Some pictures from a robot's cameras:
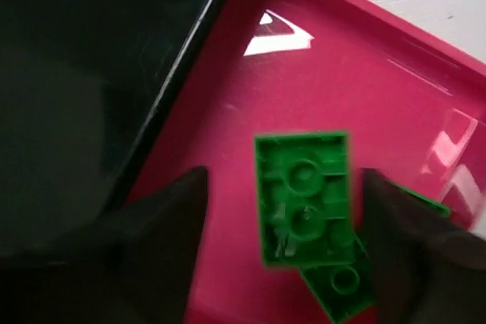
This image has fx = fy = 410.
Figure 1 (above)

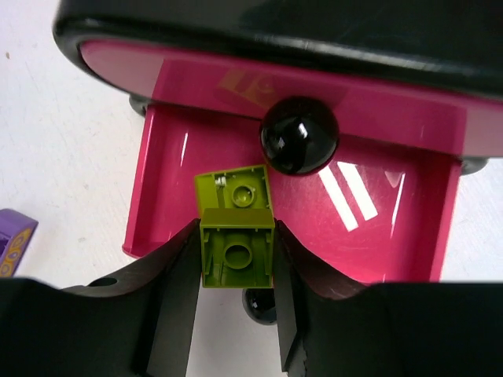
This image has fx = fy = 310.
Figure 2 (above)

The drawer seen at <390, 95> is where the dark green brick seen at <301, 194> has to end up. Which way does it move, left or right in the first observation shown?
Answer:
right
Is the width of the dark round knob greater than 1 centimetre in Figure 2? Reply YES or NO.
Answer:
YES.
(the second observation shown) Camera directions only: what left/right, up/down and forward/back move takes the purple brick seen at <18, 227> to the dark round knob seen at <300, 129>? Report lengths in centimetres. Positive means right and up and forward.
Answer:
22.0, 5.3, -15.8
